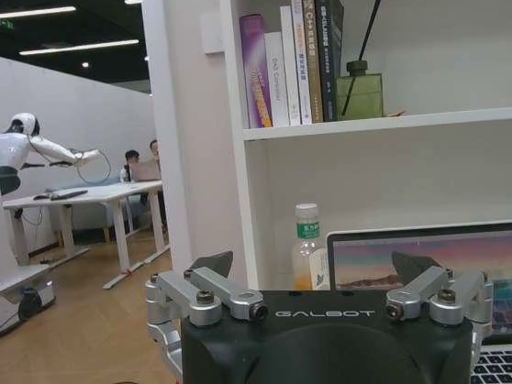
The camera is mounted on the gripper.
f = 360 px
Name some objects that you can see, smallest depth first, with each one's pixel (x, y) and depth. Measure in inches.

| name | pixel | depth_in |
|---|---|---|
| white book | [287, 33] | 24.9 |
| plastic bottle | [306, 214] | 25.0 |
| white book | [273, 43] | 25.2 |
| purple book | [252, 29] | 25.3 |
| green glass bottle | [366, 98] | 27.5 |
| white humanoid robot | [25, 290] | 95.0 |
| white table | [21, 275] | 96.0 |
| white table | [112, 195] | 120.8 |

